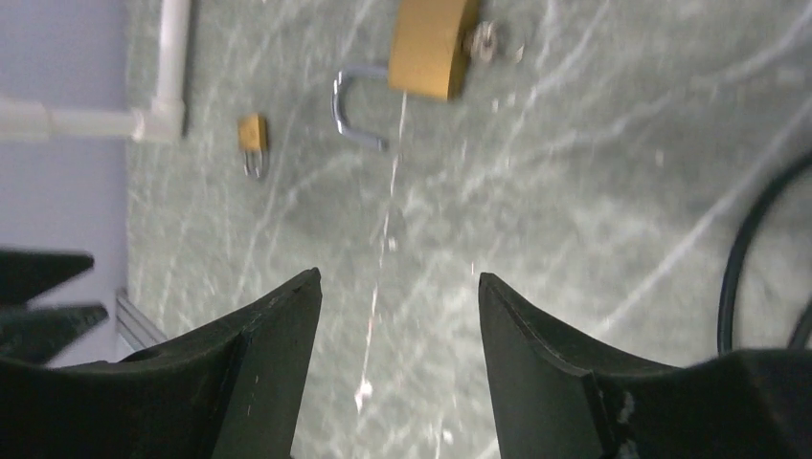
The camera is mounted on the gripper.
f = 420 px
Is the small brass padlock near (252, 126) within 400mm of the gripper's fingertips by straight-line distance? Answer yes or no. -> yes
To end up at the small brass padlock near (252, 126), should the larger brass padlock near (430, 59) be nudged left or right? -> left
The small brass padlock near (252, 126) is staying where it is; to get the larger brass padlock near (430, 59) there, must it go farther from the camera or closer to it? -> farther
